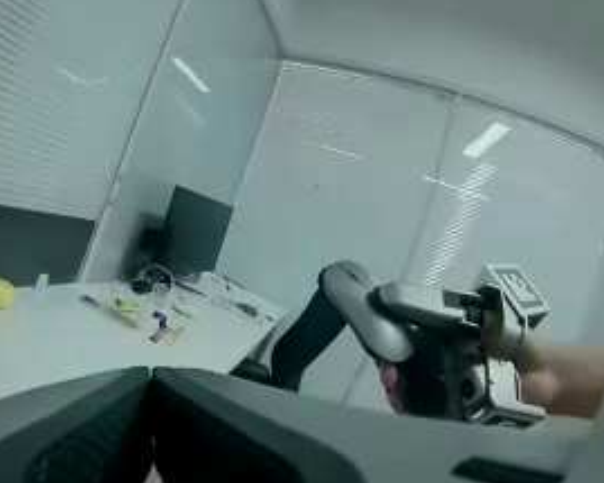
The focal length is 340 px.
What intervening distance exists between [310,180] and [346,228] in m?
0.361

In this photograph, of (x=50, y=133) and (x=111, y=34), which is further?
(x=111, y=34)

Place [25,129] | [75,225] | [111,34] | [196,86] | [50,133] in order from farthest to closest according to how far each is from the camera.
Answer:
[196,86] → [75,225] → [111,34] → [50,133] → [25,129]

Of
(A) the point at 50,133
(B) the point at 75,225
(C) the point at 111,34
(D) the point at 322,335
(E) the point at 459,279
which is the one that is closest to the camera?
(A) the point at 50,133

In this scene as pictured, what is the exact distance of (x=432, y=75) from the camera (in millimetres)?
2146

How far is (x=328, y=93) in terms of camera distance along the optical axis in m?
2.200

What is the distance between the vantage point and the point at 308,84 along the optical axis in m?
2.213

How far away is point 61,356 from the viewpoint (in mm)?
596

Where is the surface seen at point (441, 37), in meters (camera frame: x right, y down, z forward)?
(1.011, -1.281, 2.148)

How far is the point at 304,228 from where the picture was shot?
2181mm

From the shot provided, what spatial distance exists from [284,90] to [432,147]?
3.279ft

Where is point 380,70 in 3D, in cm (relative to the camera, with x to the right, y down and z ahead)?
(56.3, -106.4, 216.1)

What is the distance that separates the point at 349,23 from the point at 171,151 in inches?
66.13

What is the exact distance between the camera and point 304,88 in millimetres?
2214

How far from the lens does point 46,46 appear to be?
0.562 m

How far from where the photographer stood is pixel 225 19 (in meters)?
1.340

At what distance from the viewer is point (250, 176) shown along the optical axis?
2216mm

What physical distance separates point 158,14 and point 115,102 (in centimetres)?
35.8

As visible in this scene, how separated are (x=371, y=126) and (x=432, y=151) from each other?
0.393 meters

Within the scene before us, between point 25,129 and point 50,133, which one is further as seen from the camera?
point 50,133

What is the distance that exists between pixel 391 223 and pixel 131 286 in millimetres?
1546

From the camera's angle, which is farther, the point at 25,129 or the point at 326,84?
the point at 326,84

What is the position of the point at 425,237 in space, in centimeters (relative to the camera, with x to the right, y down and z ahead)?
(72.6, -1.9, 212.8)
